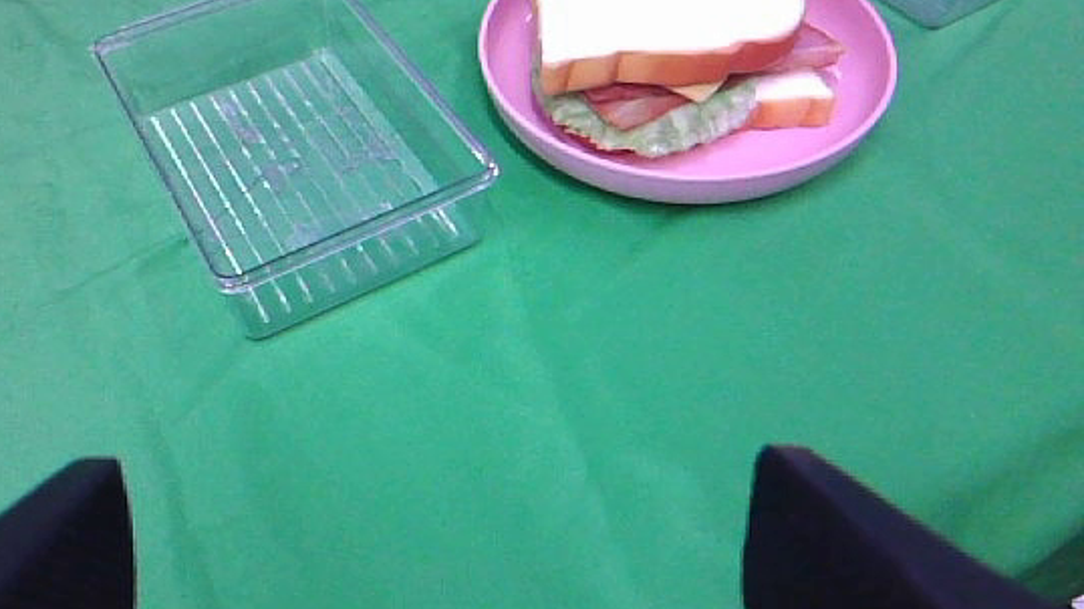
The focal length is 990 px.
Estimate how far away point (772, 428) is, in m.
0.401
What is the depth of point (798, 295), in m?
0.444
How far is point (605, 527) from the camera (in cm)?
37.6
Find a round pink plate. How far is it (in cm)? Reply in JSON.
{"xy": [746, 164], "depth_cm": 49.1}
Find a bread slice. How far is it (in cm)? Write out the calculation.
Pixel: (661, 11)
Edge pixels: (536, 17), (805, 1)
Apparent size = sqrt((805 - 536)**2 + (17 - 1)**2) = 269 px
Real size ~ 13.3 cm
Depth = focal length * real size / apparent size = 990 * 13.3 / 269 = 48.9 cm
